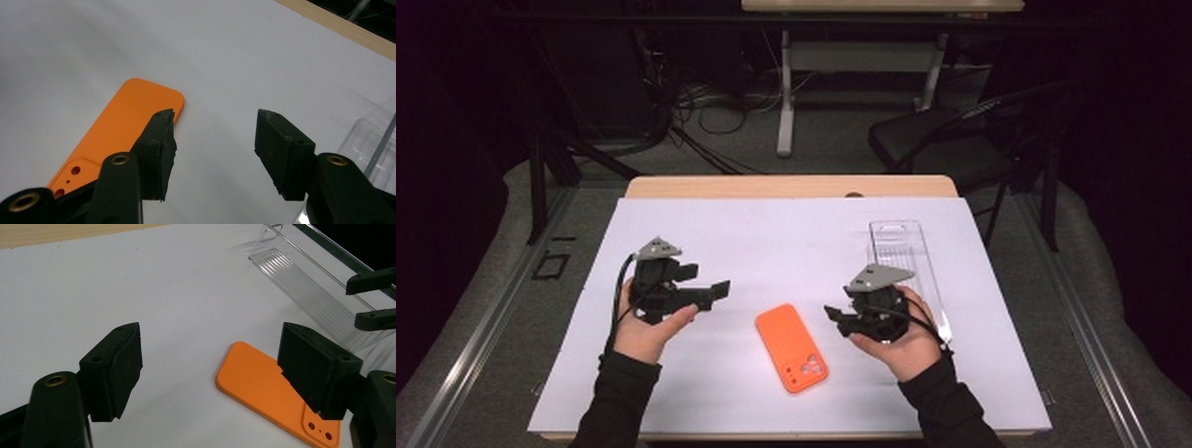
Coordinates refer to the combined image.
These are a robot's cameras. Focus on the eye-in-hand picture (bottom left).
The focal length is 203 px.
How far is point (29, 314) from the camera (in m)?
0.235
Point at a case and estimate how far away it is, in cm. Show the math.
Location: (275, 394)
Endpoints: (224, 361), (339, 431)
Apparent size = √((339 - 224)² + (431 - 361)²) = 135 px
Real size ≈ 15.0 cm
Distance = focal length × real size / apparent size = 203 × 15.0 / 135 = 22.6 cm
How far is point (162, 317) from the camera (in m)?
0.276
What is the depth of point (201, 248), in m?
0.386
